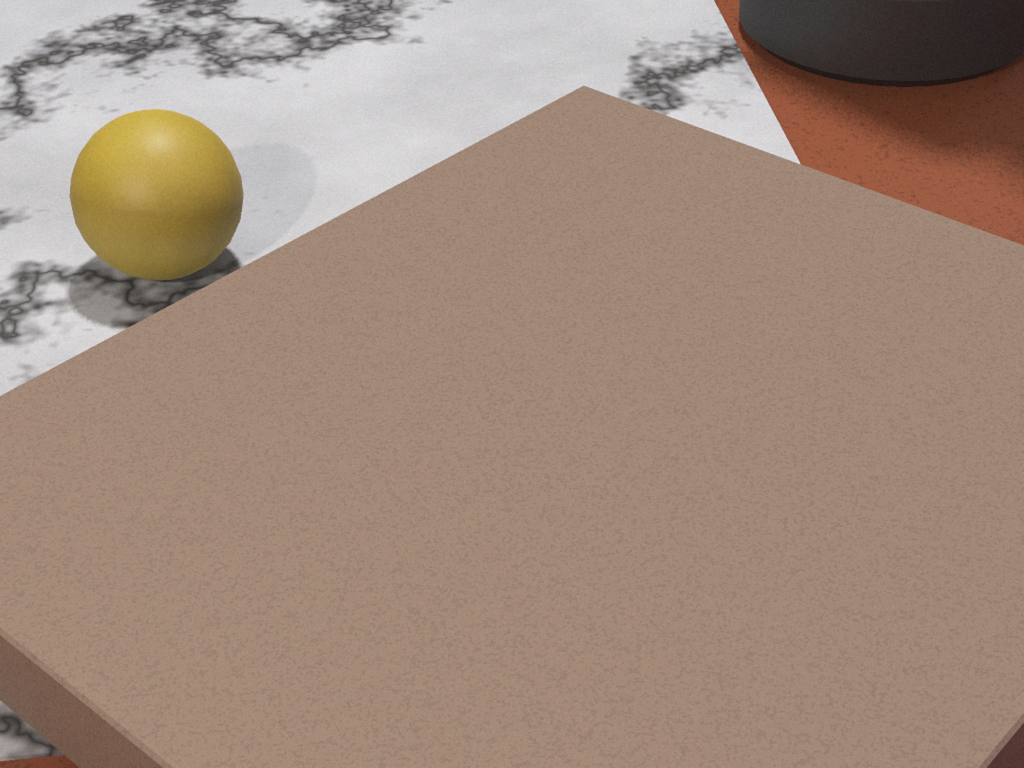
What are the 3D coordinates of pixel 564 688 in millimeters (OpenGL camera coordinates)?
(9, -53, -279)

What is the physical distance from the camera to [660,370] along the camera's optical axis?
1.163 ft

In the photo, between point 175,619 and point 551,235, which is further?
point 551,235

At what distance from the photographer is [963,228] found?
0.40m

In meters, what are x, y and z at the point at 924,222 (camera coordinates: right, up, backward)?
(0.103, 0.040, -0.404)

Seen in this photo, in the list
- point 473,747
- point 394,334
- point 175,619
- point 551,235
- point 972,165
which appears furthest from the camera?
point 972,165

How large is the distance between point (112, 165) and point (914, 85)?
262 mm

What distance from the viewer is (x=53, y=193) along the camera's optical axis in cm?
47.4

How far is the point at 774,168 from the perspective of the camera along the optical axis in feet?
1.40

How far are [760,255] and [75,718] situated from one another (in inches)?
7.74

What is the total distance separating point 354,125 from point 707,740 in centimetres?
28.7

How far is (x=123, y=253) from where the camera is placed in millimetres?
412

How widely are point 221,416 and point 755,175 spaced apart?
0.16 meters

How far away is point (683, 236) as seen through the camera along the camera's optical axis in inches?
15.77

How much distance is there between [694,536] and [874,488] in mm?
39

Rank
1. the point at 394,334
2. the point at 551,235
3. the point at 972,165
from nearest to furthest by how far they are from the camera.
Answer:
the point at 394,334
the point at 551,235
the point at 972,165

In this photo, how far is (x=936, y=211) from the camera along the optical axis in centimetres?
45.8

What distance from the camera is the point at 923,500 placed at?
1.042 ft

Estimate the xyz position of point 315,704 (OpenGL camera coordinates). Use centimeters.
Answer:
(-3.4, -5.5, -27.7)

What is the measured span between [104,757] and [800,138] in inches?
11.83

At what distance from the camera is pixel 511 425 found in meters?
0.34

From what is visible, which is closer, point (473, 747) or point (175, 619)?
point (473, 747)
